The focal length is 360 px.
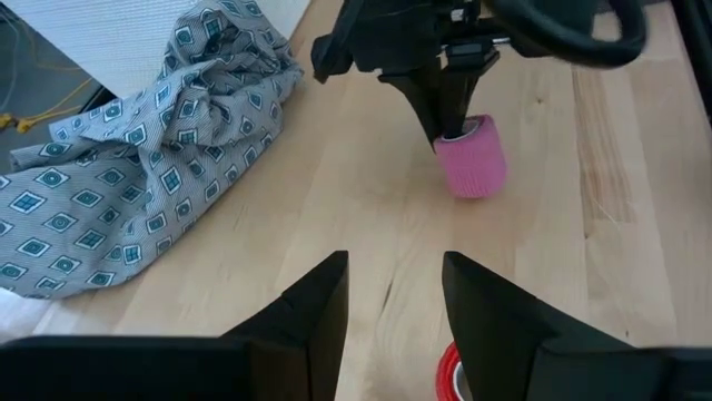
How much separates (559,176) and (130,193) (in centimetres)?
42.1

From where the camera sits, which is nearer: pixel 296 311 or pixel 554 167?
pixel 296 311

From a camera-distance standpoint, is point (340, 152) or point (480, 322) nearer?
point (480, 322)

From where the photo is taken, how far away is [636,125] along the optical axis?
1.042ft

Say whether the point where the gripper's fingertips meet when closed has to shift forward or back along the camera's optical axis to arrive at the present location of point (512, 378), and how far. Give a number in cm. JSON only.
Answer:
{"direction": "back", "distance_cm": 4.3}

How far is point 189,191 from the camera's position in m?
0.346

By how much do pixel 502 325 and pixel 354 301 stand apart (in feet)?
0.740

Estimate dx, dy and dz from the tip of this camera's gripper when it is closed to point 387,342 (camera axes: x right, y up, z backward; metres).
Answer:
(0.011, -0.082, -0.154)

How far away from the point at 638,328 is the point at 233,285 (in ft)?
1.008

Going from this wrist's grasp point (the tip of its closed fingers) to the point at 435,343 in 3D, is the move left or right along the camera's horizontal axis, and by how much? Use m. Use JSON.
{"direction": "right", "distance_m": 0.044}

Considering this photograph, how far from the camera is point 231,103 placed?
1.152 feet

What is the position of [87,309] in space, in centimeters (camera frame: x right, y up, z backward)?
(-25.7, -9.9, -33.6)

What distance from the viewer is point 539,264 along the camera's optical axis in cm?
27.2

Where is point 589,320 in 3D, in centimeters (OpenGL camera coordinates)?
(15.7, -7.9, -24.4)

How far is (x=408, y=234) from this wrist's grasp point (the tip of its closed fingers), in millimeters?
203

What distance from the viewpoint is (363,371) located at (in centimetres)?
25.6

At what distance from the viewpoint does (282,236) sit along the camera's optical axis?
0.336 m

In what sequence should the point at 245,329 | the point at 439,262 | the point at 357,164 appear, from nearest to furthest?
the point at 245,329, the point at 439,262, the point at 357,164

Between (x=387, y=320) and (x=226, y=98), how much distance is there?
255 millimetres

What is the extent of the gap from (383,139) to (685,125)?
0.266m

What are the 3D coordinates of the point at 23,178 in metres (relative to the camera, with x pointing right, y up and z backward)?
(-0.299, 0.023, -0.317)

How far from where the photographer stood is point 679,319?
0.233 meters

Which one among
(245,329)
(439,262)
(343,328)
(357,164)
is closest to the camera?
(245,329)

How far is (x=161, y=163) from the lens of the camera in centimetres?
33.3

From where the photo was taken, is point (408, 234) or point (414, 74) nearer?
point (414, 74)

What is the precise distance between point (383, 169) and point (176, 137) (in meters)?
0.195

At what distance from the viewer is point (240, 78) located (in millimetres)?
378
